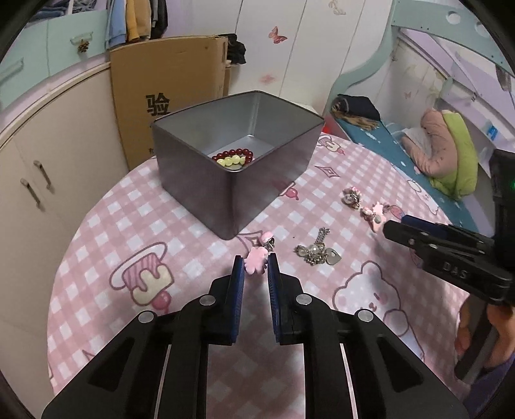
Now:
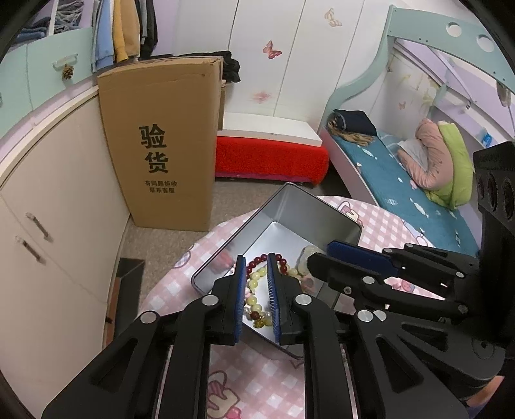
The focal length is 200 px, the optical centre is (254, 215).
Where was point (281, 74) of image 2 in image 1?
[286, 58]
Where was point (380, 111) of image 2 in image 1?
[385, 99]
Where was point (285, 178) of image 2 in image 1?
hidden
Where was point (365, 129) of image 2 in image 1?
[369, 114]
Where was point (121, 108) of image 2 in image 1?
[131, 78]
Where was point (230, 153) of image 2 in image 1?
hidden
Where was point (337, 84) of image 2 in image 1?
[341, 70]
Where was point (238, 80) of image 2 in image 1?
[244, 61]
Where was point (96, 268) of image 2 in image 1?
hidden
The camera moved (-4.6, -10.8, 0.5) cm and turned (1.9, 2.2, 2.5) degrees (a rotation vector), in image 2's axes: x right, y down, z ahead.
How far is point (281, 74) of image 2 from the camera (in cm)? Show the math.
In image 1: (286, 58)
Lens distortion: too large to triangulate
Depth ≈ 108.6 cm
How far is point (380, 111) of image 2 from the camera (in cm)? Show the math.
In image 1: (385, 99)
Lens distortion: too large to triangulate
Depth ≈ 128.2 cm
